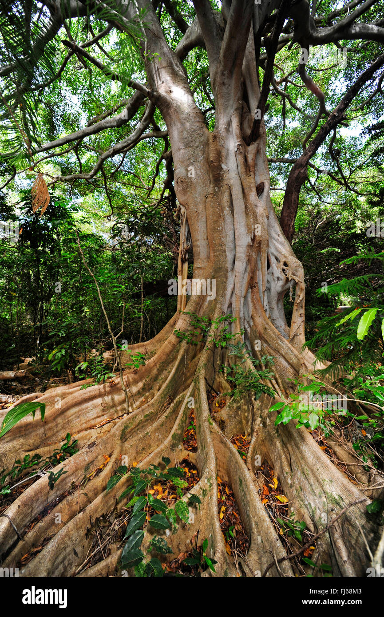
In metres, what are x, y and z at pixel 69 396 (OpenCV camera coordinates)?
(-1.29, 0.93, 2.48)

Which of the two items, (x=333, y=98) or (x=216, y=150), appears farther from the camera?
(x=333, y=98)

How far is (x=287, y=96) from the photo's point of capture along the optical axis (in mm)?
5742

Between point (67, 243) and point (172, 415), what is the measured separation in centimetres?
281

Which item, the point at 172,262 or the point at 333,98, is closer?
the point at 172,262

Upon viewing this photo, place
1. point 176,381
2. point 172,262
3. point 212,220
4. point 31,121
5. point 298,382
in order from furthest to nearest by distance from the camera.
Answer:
point 172,262 → point 212,220 → point 176,381 → point 298,382 → point 31,121

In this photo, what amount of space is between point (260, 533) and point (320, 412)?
0.97 metres

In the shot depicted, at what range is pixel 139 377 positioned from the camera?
2764mm

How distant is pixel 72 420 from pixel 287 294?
4892mm

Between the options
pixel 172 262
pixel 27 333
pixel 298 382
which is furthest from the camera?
pixel 172 262

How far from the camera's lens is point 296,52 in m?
6.08

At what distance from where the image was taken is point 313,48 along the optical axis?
570cm

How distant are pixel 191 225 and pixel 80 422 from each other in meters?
2.82

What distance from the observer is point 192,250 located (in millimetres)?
4020

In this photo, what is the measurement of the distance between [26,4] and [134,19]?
1.42 ft

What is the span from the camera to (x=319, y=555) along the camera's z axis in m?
1.47

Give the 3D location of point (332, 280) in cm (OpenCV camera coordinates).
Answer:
(321, -64, 539)

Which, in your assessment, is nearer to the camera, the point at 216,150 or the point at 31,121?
the point at 31,121

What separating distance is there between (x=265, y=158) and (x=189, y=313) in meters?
2.81

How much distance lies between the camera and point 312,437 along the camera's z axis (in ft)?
6.73

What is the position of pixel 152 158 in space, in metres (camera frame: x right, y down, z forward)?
(-1.59, -5.95, 9.35)

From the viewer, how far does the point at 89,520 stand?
1.65m

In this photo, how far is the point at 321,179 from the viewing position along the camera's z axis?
876 cm
